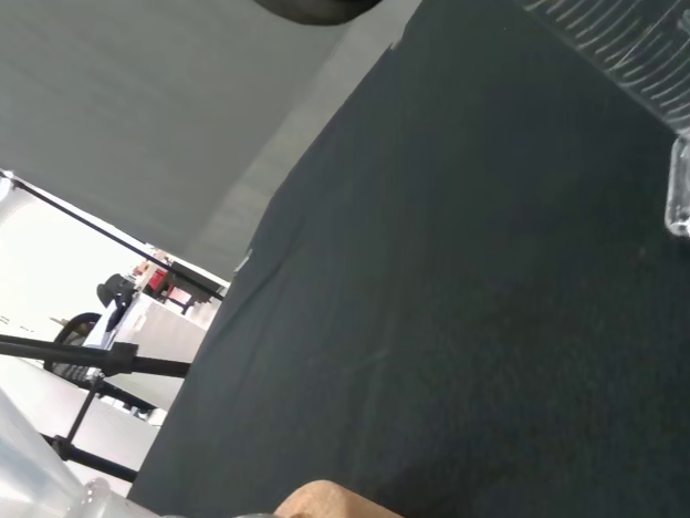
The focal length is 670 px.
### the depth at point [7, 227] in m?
5.7 m

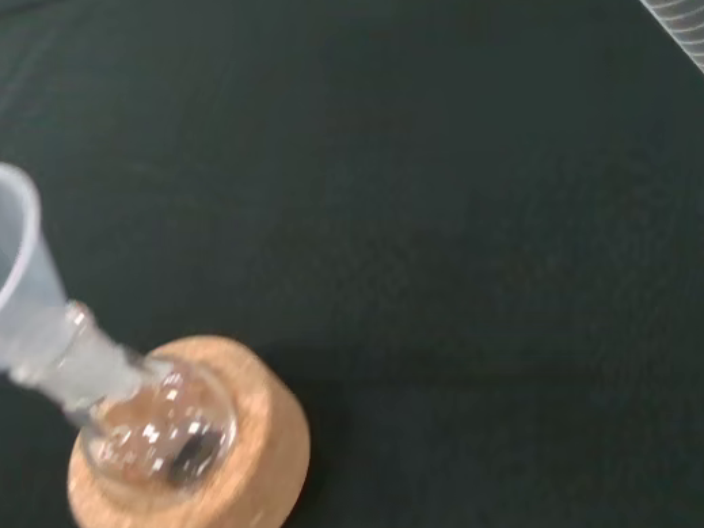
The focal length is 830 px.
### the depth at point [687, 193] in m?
0.3 m

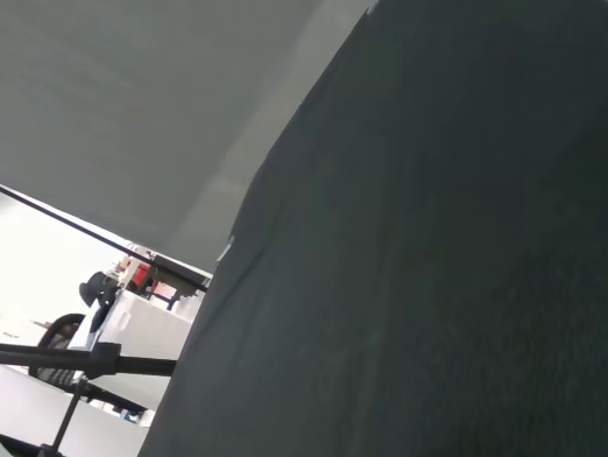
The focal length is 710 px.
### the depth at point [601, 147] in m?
0.2 m

